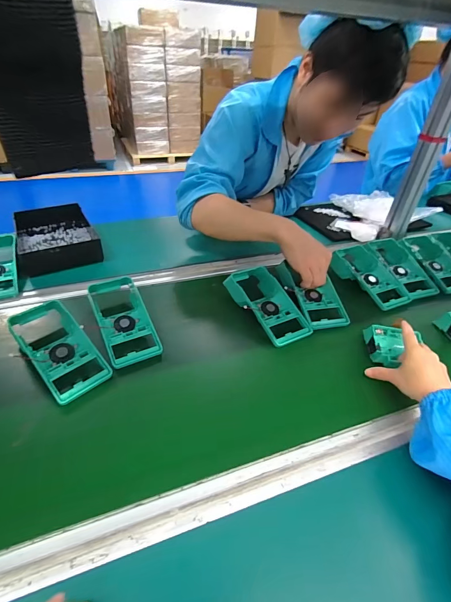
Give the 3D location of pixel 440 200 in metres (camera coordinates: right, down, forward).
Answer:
(0.721, -0.336, 1.076)

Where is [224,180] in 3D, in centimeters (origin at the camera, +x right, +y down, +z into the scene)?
(-0.4, -26.2, 68.2)

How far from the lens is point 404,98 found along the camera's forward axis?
1.180 metres

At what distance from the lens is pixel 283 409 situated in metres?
0.590

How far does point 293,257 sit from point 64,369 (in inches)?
16.73

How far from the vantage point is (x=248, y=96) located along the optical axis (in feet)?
2.413

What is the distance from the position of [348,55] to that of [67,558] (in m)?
0.858

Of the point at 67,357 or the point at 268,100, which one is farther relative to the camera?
the point at 268,100

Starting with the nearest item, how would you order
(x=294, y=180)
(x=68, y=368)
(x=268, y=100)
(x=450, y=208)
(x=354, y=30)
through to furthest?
1. (x=68, y=368)
2. (x=354, y=30)
3. (x=268, y=100)
4. (x=294, y=180)
5. (x=450, y=208)

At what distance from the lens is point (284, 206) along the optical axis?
91.4cm

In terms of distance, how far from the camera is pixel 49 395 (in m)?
0.418

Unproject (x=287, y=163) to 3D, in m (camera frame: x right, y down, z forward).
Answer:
(0.165, -0.369, 0.850)

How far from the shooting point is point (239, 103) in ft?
2.258

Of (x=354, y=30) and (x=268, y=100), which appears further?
(x=268, y=100)

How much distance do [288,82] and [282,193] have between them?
263 mm

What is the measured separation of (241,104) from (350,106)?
225 millimetres

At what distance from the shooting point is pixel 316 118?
66.9 cm

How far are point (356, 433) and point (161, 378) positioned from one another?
1.028 feet

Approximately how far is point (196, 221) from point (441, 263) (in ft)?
1.901

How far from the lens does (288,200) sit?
0.910m

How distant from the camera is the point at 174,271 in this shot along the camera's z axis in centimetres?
67.8

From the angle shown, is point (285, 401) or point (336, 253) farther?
point (336, 253)

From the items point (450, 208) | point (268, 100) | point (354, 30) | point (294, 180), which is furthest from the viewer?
point (450, 208)
